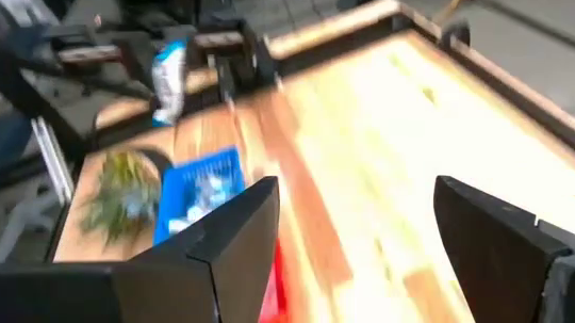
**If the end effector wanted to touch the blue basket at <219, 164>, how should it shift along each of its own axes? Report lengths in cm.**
left: 17.6, down: 17.2, forward: 37.1

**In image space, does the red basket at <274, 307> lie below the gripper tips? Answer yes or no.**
Yes.

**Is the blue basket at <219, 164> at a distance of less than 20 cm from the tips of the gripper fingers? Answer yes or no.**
No.

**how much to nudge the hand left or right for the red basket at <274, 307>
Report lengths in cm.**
left: 6.6

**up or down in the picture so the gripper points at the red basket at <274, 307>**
down

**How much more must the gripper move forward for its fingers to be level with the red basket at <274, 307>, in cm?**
16.4

